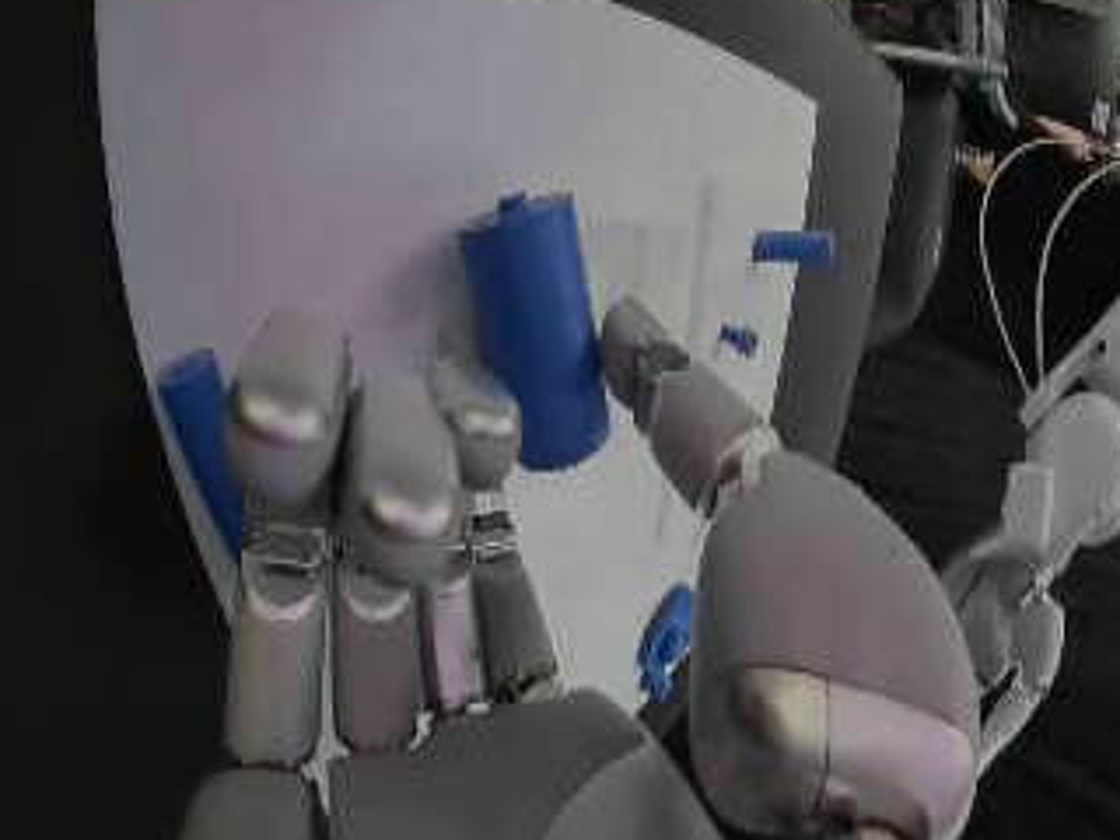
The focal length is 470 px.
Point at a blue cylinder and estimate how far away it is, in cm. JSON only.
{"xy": [526, 281], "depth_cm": 11.9}
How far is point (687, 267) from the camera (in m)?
0.217
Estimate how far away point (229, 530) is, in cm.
9.5
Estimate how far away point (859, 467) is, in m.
1.518
